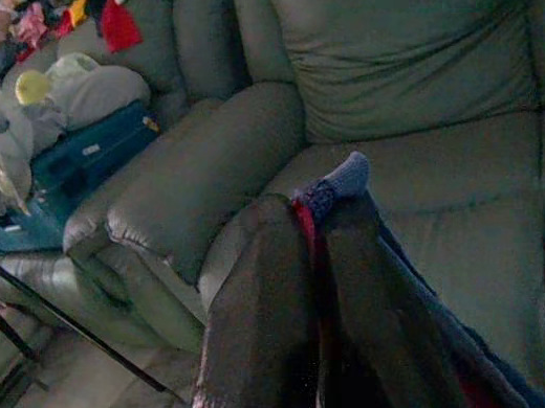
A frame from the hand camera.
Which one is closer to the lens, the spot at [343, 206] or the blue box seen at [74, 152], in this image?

the spot at [343, 206]

